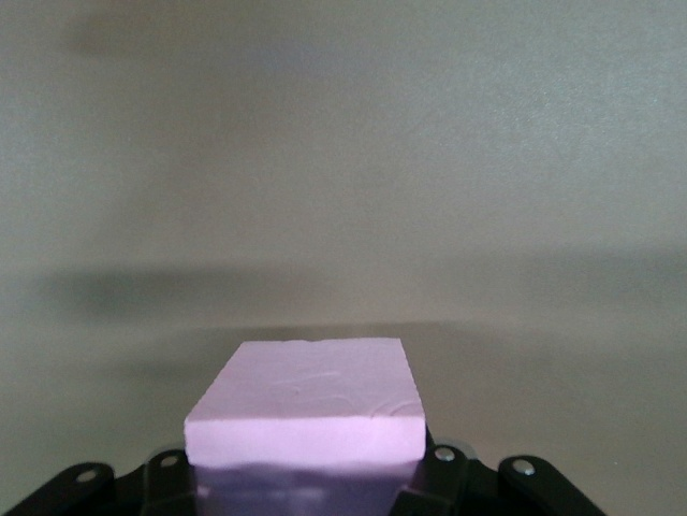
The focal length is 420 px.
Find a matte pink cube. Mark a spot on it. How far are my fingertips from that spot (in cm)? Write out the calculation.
Where the fingertips would meet: pixel (318, 411), depth: about 16.4 cm
Matte pink cube: pixel (294, 403), depth: about 11.2 cm
Forward = object depth - fingertip depth = 11.2 - 16.4 = -5.2 cm
Right of the fingertips: about -0.3 cm
Down from the fingertips: about -2.1 cm
Distance = sqrt(forward^2 + right^2 + down^2) = sqrt((-5.2)^2 + (-0.3)^2 + (-2.1)^2) = 5.6 cm
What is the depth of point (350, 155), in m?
0.224
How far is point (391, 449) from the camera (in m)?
0.105
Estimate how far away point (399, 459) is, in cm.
10.6
